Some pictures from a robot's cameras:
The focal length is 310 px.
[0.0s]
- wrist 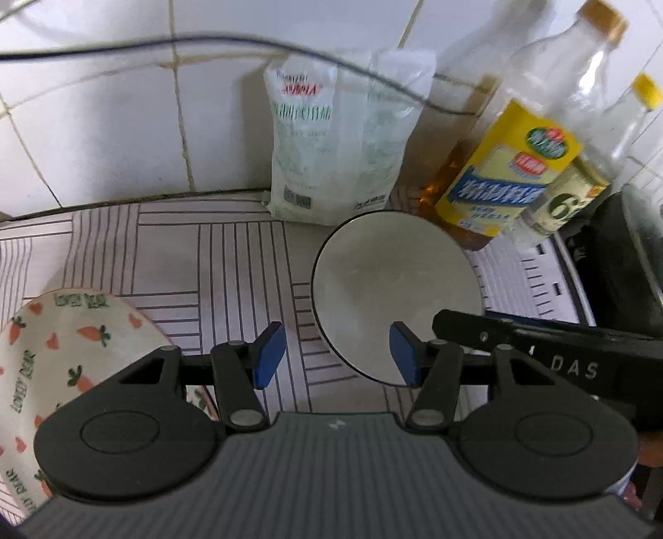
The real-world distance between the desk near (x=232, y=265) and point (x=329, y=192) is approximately 9.8 cm.
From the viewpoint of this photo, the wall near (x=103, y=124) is 16.8 cm away.
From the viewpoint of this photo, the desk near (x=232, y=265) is 24.5 cm away.
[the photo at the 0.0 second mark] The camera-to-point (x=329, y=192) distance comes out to 22.8 cm.
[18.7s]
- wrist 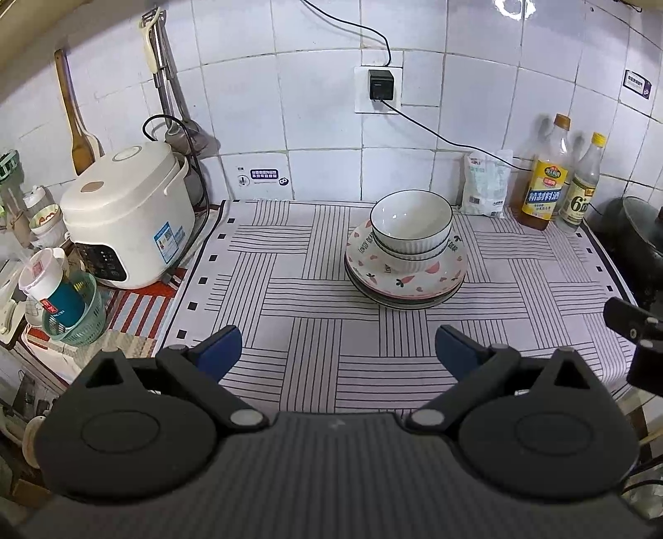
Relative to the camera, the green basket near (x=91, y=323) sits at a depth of 41.6 cm.
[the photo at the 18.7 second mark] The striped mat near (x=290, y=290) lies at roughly 50.9 cm from the camera.
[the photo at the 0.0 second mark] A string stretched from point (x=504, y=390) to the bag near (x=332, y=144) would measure 18.3 cm.
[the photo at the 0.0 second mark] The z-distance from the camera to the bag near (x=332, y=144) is 19.9 cm.
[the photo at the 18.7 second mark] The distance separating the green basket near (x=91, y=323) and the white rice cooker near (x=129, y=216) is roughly 20.7 cm.
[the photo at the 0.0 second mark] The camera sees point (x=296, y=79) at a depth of 16.5 cm.
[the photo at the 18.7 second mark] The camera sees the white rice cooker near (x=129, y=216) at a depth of 41.0 cm.
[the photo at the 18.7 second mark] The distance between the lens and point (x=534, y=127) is 51.4 cm.
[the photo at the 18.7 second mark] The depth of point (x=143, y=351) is 43.1 cm.
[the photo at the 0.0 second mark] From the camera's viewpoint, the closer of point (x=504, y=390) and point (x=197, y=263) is point (x=504, y=390).
